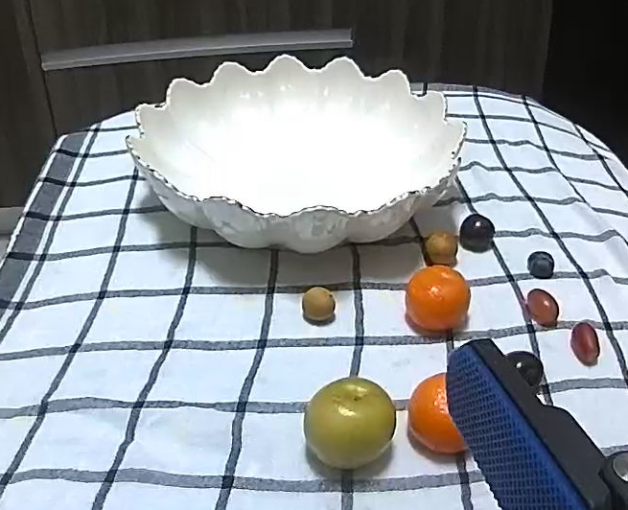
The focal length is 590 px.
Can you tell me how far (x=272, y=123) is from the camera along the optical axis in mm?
585

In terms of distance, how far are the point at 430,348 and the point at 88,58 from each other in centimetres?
88.3

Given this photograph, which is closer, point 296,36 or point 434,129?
point 434,129

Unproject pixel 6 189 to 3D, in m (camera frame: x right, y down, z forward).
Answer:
(-0.656, -0.130, 1.133)

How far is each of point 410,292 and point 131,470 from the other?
0.204m

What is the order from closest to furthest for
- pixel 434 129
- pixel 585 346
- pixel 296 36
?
1. pixel 585 346
2. pixel 434 129
3. pixel 296 36

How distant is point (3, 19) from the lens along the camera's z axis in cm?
90.5

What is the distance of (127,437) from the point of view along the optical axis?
12.32 inches

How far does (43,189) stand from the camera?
1.639 ft

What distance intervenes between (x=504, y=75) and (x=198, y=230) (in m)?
0.888

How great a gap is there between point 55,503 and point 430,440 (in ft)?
0.657

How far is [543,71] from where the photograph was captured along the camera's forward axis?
1.103m

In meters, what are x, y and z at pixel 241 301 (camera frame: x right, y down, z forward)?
(-0.051, 0.033, 0.412)

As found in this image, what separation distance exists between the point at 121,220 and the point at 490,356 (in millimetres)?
424

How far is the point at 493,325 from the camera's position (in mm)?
393

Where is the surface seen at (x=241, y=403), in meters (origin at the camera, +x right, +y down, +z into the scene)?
(-0.041, 0.088, 0.339)

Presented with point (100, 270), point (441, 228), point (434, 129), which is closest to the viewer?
point (100, 270)

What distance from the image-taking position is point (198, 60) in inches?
40.14

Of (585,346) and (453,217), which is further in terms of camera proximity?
(453,217)

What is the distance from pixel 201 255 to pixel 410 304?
167 mm

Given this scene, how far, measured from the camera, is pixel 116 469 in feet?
0.969

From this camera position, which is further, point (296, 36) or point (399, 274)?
point (296, 36)

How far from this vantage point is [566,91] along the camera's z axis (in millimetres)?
1029
